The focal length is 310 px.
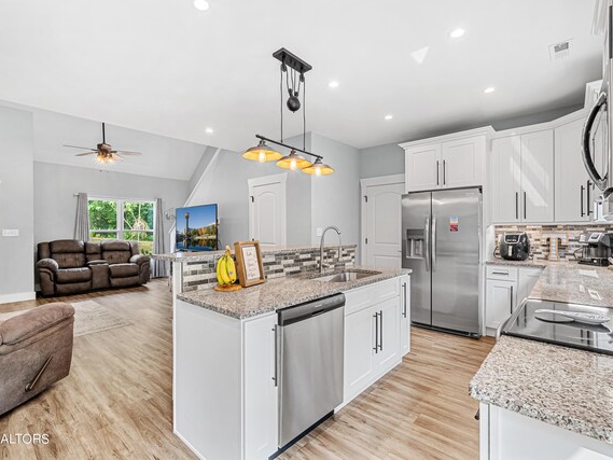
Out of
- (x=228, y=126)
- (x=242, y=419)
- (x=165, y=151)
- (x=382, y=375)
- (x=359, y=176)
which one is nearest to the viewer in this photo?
(x=242, y=419)

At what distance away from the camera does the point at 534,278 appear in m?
3.38

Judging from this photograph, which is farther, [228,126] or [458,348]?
[228,126]

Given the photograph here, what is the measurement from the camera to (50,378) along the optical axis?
2.35 metres

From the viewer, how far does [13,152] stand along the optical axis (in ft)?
16.6

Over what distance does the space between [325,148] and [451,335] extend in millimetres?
3073

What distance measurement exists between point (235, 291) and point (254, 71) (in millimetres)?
1996

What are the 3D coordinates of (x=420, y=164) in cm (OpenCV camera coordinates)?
(152, -88, 420)

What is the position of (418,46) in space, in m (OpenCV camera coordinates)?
(0.87, -1.43, 2.45)

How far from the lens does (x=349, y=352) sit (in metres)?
2.26

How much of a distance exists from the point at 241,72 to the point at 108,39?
1.04m

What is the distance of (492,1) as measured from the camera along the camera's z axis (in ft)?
6.49

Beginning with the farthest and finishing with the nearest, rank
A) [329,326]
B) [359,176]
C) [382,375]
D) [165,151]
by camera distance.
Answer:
[165,151], [359,176], [382,375], [329,326]

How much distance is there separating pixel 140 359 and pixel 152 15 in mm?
2966

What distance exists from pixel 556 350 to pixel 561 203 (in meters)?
3.21

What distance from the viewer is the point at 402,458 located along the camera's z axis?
5.93 feet

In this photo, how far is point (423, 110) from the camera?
12.3 feet

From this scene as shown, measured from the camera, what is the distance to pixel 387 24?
2191 mm

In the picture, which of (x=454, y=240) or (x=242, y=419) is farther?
(x=454, y=240)

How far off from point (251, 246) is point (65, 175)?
22.6 ft

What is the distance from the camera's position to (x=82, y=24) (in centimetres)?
213

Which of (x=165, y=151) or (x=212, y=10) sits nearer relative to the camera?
(x=212, y=10)

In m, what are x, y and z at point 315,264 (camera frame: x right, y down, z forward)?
(0.08, 0.34, 3.02)
